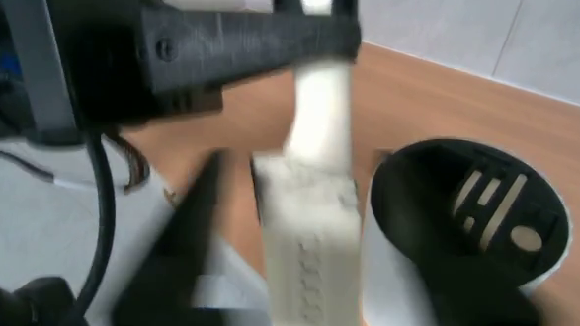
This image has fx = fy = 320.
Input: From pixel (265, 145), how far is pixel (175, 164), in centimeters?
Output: A string stretched from pixel (265, 145) to pixel (175, 164) would measure 18.4cm.
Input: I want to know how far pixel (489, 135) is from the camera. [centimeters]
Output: Along the camera's viewing axis, pixel (489, 135) is 59.1cm out.
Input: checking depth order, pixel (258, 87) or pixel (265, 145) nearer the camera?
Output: Between pixel (258, 87) and pixel (265, 145), the one that comes first in depth is pixel (265, 145).
